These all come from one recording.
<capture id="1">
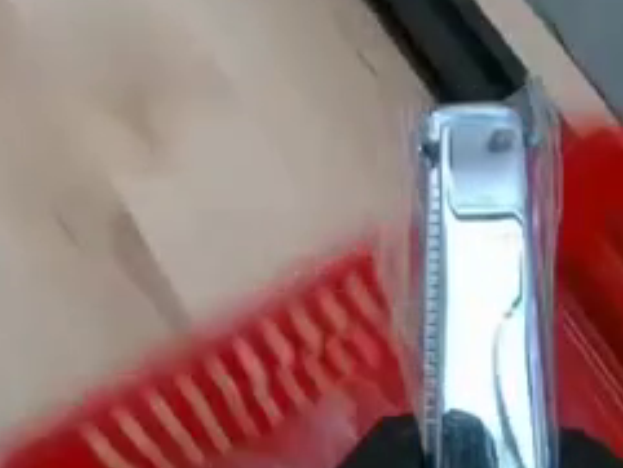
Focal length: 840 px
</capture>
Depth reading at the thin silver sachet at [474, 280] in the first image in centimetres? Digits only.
8.8
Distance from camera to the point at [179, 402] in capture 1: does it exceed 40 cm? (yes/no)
No.
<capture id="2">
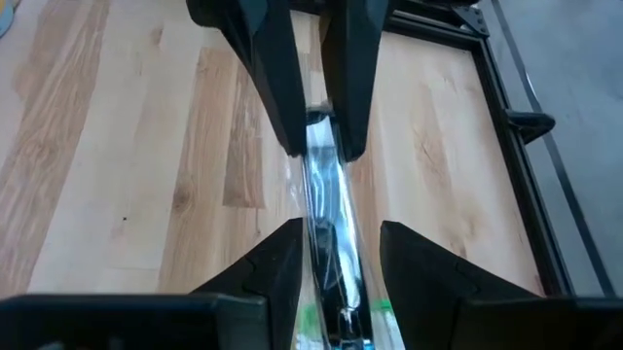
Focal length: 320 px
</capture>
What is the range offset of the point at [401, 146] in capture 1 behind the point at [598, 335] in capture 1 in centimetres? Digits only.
3.4
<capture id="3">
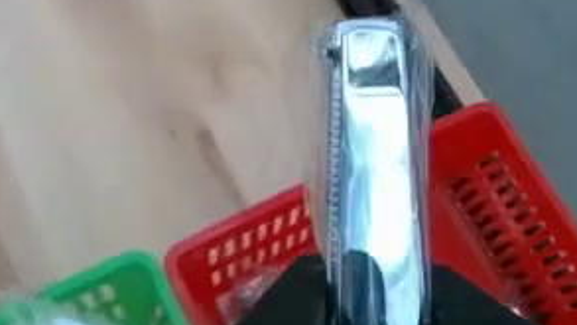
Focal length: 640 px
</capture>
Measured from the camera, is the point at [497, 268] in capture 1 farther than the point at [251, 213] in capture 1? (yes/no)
No.
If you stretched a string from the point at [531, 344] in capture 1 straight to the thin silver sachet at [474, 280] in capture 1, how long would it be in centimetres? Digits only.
0.9
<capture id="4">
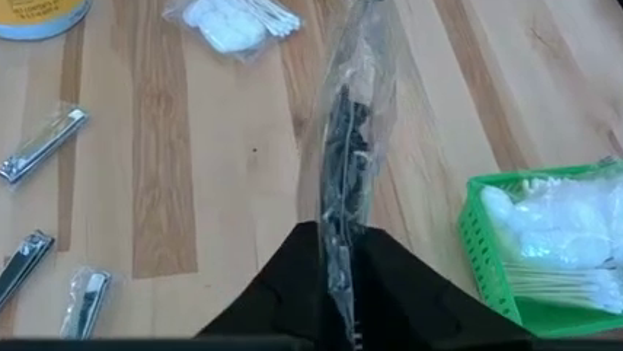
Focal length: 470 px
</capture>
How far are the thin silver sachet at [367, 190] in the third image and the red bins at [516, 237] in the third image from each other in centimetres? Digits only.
21.4
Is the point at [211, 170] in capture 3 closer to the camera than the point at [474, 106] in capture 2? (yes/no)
Yes.
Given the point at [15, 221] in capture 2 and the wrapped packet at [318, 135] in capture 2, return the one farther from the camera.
point at [15, 221] in capture 2
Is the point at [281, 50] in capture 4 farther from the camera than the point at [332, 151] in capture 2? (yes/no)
Yes.
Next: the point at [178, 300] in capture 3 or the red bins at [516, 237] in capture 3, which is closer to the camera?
point at [178, 300] in capture 3
